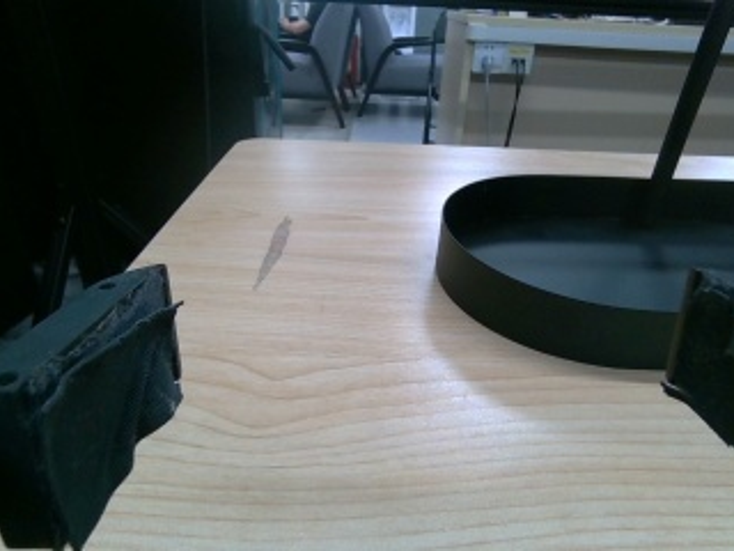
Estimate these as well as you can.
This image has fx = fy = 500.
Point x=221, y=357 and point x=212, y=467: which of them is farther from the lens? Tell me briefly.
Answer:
Point x=221, y=357, by depth.
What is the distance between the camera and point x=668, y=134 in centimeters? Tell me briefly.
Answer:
Looks like 30.6 cm.
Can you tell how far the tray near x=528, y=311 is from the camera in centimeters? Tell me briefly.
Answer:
About 21.3 cm from the camera.
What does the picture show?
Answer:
A robot gripper's two dark jaws are held over a pale wood-grain table with a black, round-ended tray on it.
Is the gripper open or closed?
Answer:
Open
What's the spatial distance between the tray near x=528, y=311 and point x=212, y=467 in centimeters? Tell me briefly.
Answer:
The distance is about 13.9 cm.
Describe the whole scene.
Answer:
A light wood-grain table with a dark mark on its surface fills most of the view, and a black tray with a rounded end and an upright bar sits on the right. Two dark, cloth-covered gripper jaws show at the left and right edges. Behind the table are grey chairs, part of a seated person, and a pale panel with sockets and cables.
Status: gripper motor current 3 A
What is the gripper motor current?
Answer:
The gripper motor current is 3 A.
